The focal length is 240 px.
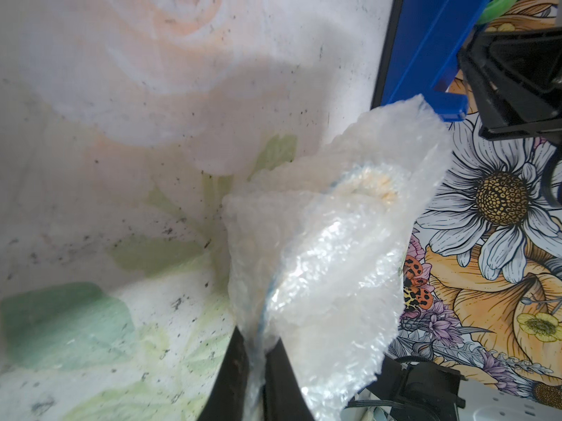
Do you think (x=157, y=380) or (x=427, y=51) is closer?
(x=157, y=380)

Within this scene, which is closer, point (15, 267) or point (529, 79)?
point (15, 267)

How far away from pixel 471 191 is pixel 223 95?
2.092 feet

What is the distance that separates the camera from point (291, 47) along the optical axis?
12.0 cm

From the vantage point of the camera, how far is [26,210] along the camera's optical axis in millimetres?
59

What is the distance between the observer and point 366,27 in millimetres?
176

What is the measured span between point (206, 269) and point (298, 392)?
0.229 feet

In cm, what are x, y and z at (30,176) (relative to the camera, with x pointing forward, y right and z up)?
(5.7, -6.8, 0.9)

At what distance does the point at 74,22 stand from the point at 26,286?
0.07 meters

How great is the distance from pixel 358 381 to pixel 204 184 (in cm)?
12.2

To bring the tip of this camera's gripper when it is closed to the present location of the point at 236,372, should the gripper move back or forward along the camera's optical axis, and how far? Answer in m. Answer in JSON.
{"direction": "back", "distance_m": 0.027}

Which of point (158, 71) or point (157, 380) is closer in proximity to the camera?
point (158, 71)

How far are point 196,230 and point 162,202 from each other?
2.2 centimetres

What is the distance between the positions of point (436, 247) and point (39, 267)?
0.72 meters

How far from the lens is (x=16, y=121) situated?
0.05 metres

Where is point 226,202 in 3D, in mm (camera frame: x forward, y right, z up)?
(112, -27, 4)

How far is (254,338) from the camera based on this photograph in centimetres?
7.9

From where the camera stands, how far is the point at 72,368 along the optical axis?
0.08 metres

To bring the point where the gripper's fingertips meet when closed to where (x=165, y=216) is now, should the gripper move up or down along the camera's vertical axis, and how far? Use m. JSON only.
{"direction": "up", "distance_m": 0.046}

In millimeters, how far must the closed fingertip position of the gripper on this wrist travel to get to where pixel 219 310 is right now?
46

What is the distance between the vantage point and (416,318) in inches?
27.45

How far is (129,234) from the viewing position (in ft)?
0.27

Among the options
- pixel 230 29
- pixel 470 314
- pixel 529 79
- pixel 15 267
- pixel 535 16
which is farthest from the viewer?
pixel 470 314

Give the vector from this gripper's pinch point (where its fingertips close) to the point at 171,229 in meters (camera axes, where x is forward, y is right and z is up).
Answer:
(0.000, -0.037, 0.040)

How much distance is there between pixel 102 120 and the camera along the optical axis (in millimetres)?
66

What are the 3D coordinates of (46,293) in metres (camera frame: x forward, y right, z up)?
(0.068, -0.074, -0.025)

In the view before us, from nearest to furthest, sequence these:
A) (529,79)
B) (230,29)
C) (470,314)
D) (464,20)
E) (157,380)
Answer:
(230,29) < (157,380) < (464,20) < (529,79) < (470,314)
